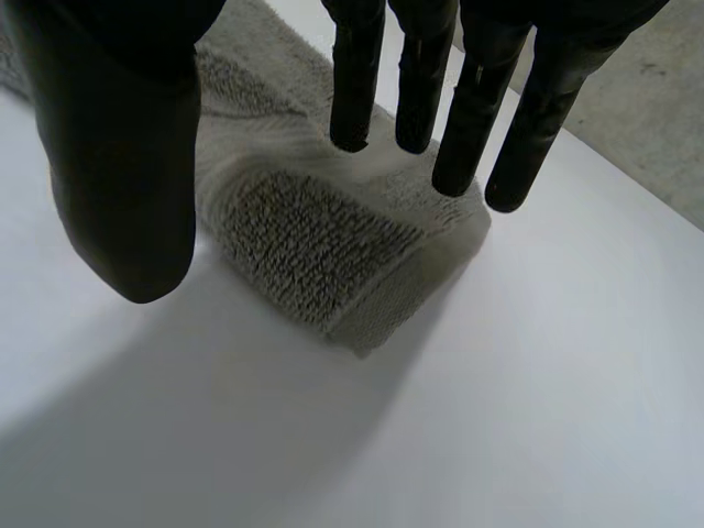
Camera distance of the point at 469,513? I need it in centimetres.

13.9 centimetres

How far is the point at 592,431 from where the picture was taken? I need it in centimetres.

19.4 centimetres

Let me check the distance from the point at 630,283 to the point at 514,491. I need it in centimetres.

23.5 centimetres

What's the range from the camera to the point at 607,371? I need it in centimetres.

22.9 centimetres

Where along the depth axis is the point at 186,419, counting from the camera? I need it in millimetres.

122 millimetres

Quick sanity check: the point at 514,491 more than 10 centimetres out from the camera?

yes

